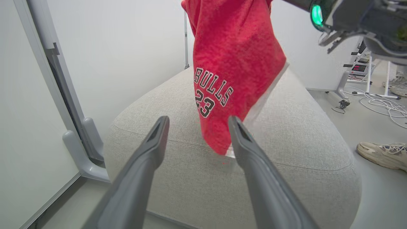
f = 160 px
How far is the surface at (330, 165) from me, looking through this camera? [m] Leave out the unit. 0.25
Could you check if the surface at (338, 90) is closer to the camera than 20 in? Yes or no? No.
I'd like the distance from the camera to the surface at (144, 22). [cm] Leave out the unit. 80
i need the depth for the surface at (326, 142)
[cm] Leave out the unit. 27
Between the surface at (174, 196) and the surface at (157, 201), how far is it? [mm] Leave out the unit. 58
